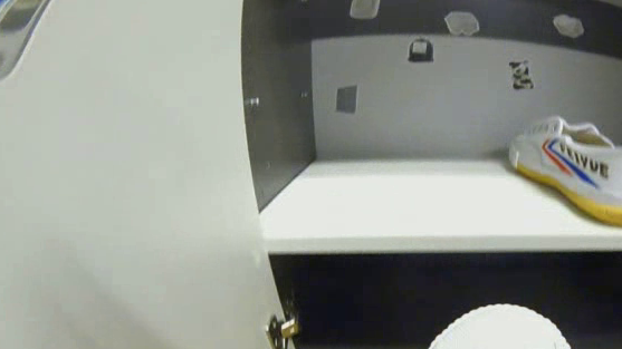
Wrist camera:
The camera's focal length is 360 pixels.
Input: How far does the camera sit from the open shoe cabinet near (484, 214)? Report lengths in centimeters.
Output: 25.9
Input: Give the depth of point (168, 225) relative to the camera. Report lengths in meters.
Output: 0.169
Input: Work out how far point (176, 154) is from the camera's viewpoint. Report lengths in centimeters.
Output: 18.0
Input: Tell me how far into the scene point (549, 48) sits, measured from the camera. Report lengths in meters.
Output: 0.400
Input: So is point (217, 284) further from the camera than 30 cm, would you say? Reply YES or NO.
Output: NO
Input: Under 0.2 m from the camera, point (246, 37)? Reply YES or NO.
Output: NO
